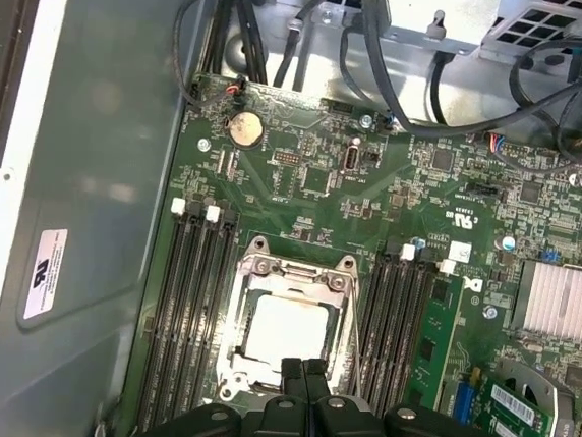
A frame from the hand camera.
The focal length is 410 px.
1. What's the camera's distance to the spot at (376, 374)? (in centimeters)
around 24.6 cm
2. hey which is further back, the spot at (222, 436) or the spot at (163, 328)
the spot at (163, 328)
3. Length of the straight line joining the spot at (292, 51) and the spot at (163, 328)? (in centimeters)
around 19.4 cm
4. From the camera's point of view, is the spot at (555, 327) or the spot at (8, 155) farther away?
the spot at (555, 327)
